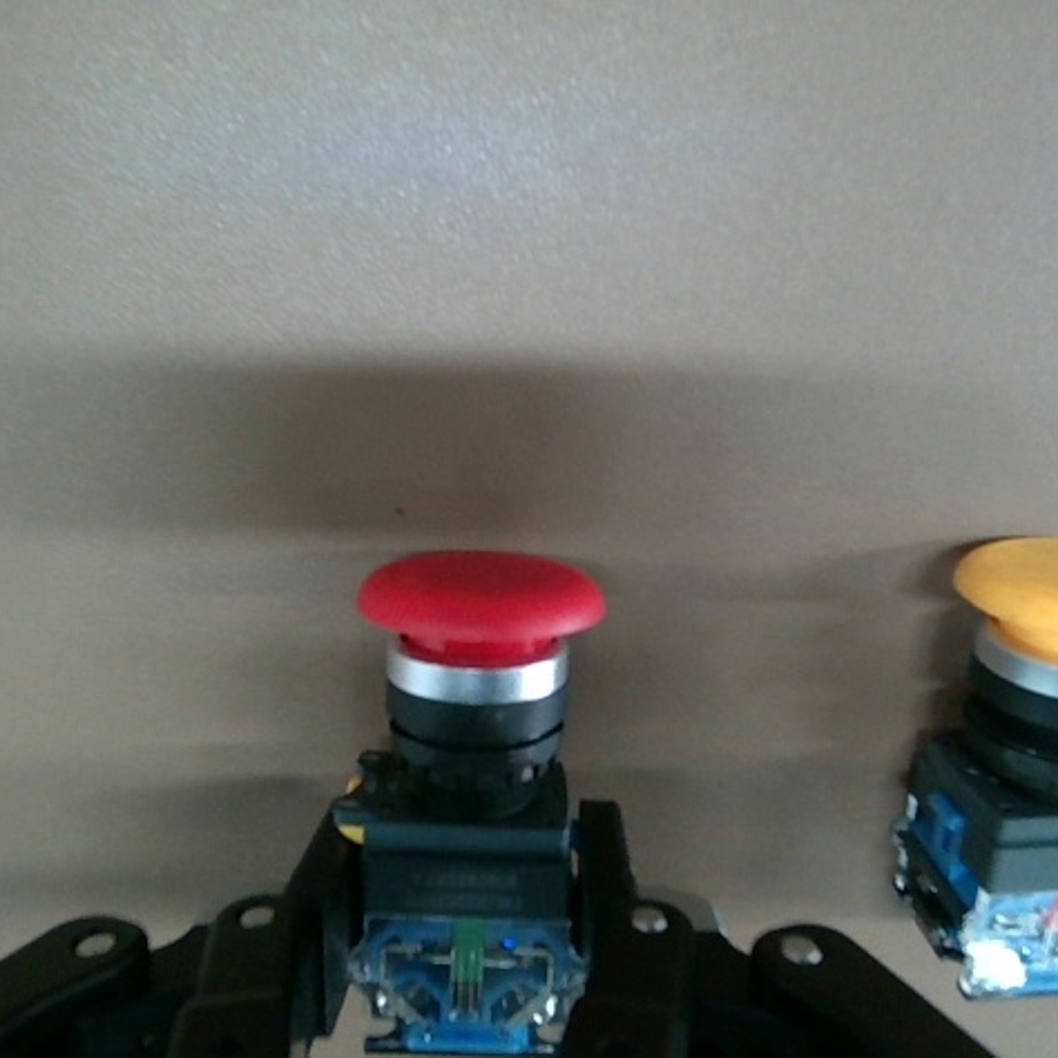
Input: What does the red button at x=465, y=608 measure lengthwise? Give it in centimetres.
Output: Roughly 3.8 centimetres.
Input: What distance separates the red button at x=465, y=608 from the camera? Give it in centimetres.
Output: Roughly 12.8 centimetres.
